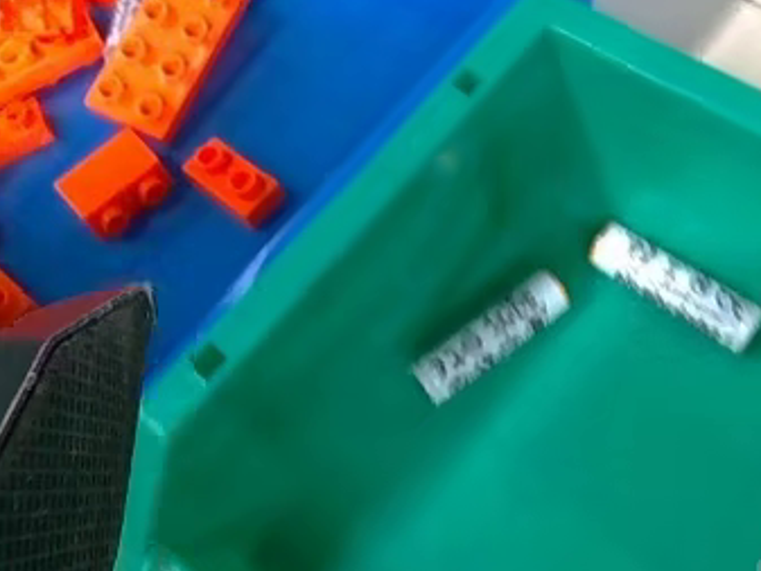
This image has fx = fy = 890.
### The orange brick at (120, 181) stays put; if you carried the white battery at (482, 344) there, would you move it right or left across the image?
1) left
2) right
1

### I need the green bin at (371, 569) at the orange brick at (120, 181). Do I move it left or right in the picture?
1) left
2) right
1

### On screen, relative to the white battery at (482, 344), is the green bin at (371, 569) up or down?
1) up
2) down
2

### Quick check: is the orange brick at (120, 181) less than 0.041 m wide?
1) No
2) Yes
2

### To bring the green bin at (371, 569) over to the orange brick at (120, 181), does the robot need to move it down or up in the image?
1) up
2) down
1

